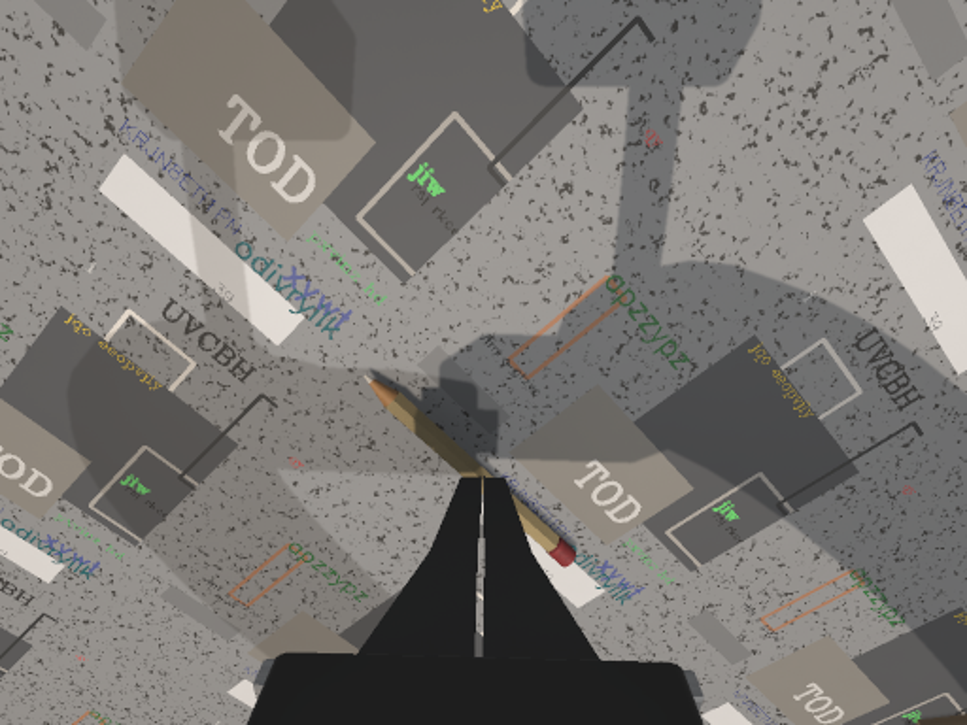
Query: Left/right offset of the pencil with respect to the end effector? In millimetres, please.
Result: 6 millimeters to the left
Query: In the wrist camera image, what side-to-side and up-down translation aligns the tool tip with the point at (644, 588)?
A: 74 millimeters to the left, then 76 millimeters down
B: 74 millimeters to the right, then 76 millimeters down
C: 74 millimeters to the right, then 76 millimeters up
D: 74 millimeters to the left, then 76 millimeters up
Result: B
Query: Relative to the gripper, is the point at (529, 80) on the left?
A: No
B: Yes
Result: A
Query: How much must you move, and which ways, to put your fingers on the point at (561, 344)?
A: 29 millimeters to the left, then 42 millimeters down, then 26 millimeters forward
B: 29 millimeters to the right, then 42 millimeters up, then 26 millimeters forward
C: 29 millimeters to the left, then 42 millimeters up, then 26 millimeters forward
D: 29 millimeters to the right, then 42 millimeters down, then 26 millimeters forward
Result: B
